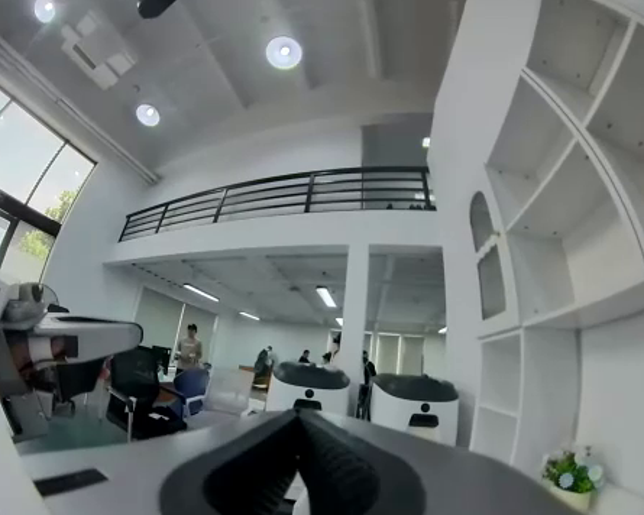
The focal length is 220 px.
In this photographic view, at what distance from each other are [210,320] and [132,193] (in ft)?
14.580

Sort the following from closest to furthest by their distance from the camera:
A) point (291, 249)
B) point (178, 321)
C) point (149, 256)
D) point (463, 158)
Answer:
point (463, 158), point (291, 249), point (149, 256), point (178, 321)

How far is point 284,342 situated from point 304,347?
0.646 m

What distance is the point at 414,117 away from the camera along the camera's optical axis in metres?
3.489

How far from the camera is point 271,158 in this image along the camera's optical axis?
12.864ft

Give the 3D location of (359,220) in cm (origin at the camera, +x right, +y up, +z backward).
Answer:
(42.5, 42.2, -250.2)

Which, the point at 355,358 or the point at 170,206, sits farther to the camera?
the point at 170,206

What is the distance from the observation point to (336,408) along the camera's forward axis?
42.08 inches

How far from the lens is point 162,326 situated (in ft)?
15.857

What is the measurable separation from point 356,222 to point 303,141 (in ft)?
8.008

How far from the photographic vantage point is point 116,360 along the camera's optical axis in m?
1.127

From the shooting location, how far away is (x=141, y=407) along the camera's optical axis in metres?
1.134

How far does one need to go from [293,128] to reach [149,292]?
515.0 cm

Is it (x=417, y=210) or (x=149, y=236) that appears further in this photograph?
(x=149, y=236)

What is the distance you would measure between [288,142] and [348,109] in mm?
1233

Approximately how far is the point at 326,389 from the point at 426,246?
1.795 meters

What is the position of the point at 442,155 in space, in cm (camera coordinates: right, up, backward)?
(127.4, 112.1, -217.8)

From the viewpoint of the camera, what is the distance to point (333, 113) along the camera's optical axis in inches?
146.69

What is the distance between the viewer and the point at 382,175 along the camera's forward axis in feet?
10.065

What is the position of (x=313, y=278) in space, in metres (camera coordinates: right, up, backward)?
(-0.156, -0.378, -3.958)

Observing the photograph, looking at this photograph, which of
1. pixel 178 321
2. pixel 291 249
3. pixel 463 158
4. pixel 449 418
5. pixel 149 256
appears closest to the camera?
pixel 449 418

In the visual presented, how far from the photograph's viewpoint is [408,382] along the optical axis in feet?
3.518

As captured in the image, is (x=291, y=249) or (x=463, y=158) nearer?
(x=463, y=158)
